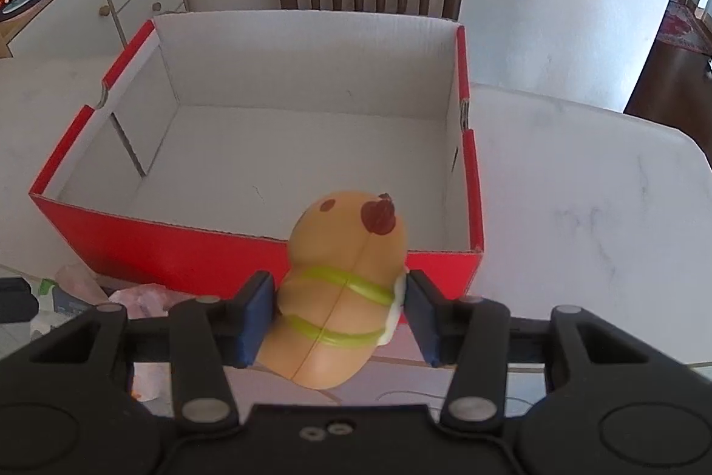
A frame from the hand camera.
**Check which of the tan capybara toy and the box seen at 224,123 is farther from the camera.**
box

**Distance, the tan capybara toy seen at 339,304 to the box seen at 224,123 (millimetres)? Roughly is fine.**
334

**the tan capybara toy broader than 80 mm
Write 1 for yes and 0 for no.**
0

